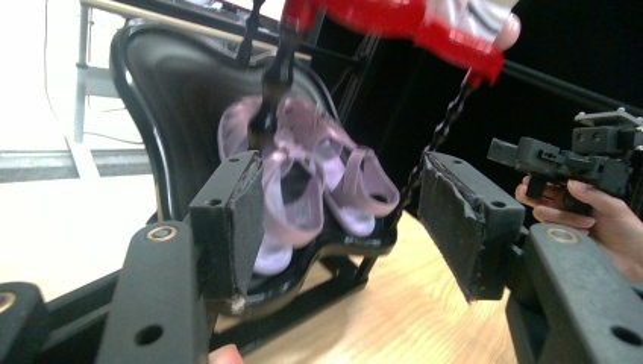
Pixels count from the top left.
Operator: the depth at the surface at 531,249? Round it.
Robot: 3 inches
Operator: Estimate the true distance between the surface at 407,143 and the surface at 437,210. Round it.
Robot: 57 inches
Operator: Which of the surface at 437,210 and the surface at 407,143 is at the front, depth-wise?
Robot: the surface at 437,210
Operator: Could you work out the distance between the surface at 531,249 and the surface at 38,247? Round it.
Robot: 17 inches
Operator: what is distance of the surface at 304,275 to the camera
Round it.
Robot: 11 inches
Operator: Note to self: check how much farther the surface at 557,23 is from the camera than the surface at 501,216. Round it.
Robot: 41 inches
Operator: how far the surface at 557,23 from the surface at 304,275
Round it.
Robot: 52 inches
Operator: distance from camera to the surface at 38,247? Round it.
Robot: 13 inches
